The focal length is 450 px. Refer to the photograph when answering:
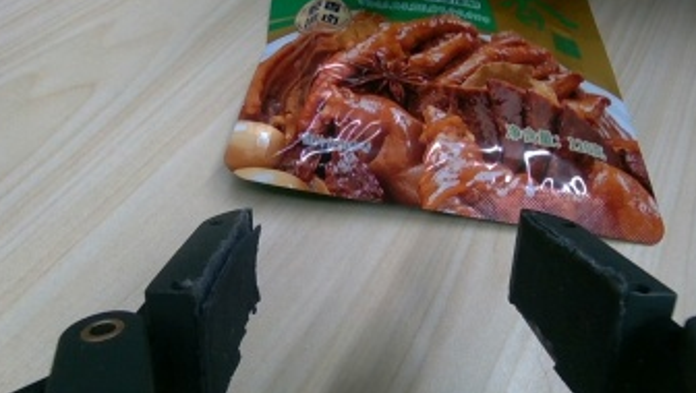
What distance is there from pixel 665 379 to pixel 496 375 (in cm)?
7.1

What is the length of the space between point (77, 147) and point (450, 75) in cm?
14.2

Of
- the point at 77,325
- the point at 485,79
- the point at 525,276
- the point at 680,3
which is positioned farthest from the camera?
the point at 680,3

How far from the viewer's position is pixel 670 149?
0.191 meters

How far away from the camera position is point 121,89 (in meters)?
0.173

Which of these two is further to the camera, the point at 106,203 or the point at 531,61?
the point at 531,61

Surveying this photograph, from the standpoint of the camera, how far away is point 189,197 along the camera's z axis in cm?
15.2

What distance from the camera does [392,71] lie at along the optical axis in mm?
179

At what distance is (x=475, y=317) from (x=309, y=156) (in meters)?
0.076

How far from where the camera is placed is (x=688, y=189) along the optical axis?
18.1 cm

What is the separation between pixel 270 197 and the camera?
15.5 cm

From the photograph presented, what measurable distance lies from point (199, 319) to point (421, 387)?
0.277 ft

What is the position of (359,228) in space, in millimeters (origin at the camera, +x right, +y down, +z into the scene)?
(4, 11, 153)

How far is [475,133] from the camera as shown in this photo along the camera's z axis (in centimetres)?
16.5

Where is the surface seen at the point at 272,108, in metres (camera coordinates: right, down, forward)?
(-0.028, -0.032, 0.166)

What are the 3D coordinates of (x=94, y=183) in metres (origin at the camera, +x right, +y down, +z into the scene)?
(-0.086, -0.005, 0.150)

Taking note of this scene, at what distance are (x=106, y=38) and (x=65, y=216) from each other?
0.086 meters

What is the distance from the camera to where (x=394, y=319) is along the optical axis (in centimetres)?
13.7

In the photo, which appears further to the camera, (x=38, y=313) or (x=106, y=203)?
(x=106, y=203)

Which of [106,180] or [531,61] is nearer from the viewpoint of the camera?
[106,180]

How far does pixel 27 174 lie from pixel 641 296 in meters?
0.174

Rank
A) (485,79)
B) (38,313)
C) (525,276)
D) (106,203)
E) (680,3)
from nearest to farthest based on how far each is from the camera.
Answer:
(525,276) → (38,313) → (106,203) → (485,79) → (680,3)

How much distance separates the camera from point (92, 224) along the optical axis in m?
0.142
